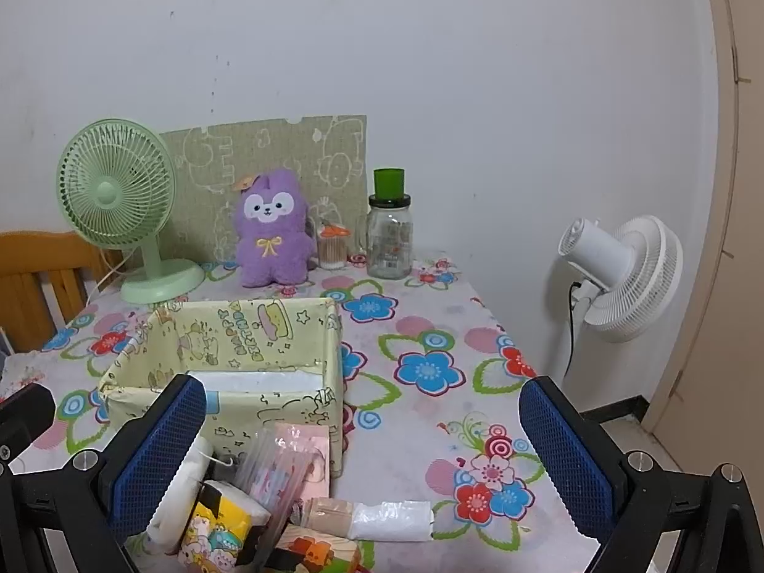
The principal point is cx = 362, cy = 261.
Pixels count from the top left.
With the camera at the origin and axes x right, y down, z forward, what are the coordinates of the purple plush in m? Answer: (-0.144, -0.035, 0.642)
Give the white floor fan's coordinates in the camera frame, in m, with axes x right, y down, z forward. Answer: (0.551, -0.003, 0.640)
